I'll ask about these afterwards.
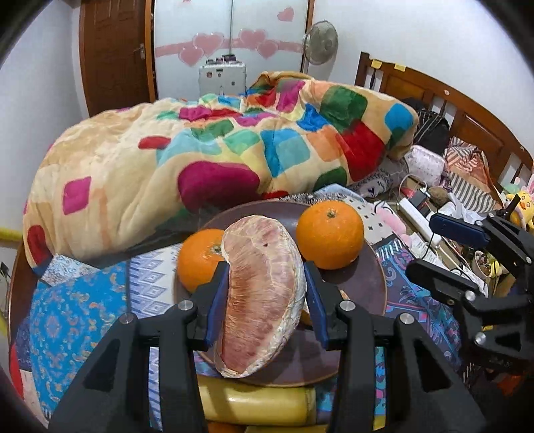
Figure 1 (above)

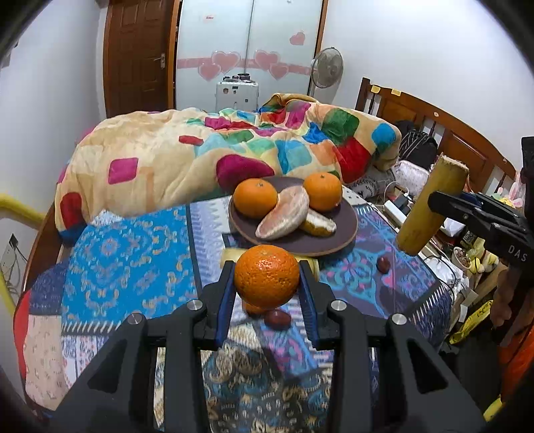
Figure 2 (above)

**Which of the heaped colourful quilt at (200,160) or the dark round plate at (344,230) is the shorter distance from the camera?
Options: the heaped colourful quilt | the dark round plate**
the dark round plate

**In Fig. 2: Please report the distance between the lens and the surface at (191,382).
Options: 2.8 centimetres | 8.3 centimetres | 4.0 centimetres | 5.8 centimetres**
4.0 centimetres

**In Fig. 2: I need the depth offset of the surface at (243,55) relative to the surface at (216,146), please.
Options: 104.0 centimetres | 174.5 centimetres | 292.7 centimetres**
104.0 centimetres

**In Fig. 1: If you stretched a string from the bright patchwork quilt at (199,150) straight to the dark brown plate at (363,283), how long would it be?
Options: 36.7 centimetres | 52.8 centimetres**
36.7 centimetres

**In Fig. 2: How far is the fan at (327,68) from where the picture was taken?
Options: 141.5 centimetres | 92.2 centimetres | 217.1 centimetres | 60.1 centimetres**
141.5 centimetres

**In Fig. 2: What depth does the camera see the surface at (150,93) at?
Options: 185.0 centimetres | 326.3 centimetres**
185.0 centimetres

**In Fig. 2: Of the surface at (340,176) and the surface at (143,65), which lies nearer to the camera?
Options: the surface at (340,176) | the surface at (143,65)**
the surface at (340,176)

